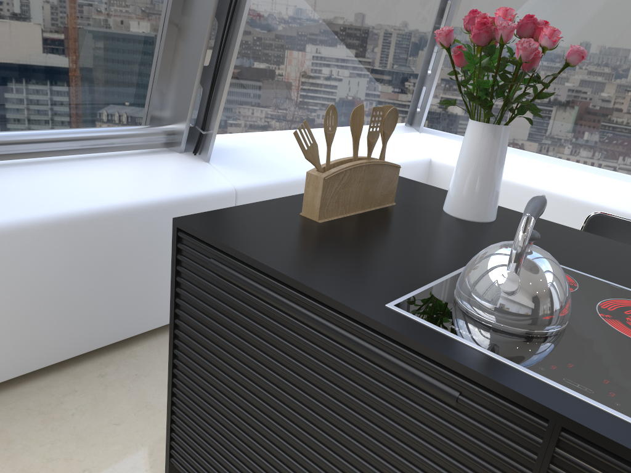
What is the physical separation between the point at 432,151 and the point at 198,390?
9.11ft

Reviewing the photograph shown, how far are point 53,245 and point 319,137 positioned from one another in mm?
1833

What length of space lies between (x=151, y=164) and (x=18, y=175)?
0.54 m

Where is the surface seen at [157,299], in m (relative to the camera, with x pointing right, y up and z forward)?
(-0.67, -0.27, 2.31)

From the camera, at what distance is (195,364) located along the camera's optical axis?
1.42 m

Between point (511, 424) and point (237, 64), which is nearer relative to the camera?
point (511, 424)

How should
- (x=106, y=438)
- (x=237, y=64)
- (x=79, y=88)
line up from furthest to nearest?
1. (x=237, y=64)
2. (x=79, y=88)
3. (x=106, y=438)

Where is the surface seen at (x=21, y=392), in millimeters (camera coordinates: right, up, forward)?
(-1052, -559, 1954)

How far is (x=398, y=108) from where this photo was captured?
4067 mm

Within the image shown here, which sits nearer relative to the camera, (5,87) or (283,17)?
(5,87)

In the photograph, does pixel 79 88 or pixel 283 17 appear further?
pixel 283 17

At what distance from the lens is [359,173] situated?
1521mm

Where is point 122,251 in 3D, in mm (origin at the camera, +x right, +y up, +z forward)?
(-743, -58, 2108)

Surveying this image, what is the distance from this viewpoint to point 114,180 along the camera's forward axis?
2165 millimetres

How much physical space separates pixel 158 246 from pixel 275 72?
49.4 inches

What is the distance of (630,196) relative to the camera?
3.04 meters

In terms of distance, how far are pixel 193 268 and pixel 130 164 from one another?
3.71 ft

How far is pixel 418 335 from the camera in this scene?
95cm

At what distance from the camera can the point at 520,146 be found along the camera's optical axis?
3.78 metres

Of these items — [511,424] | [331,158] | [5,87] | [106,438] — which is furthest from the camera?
[331,158]

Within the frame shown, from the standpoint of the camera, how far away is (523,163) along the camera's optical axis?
3489 mm

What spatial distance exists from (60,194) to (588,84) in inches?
118

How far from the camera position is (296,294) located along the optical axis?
1.11m
